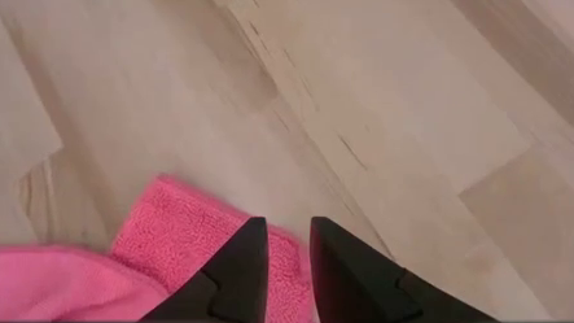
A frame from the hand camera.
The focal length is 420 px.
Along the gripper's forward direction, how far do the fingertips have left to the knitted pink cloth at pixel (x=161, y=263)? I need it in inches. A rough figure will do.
4 in.
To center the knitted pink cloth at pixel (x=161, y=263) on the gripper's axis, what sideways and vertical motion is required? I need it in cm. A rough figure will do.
Left: 6 cm, down: 8 cm.
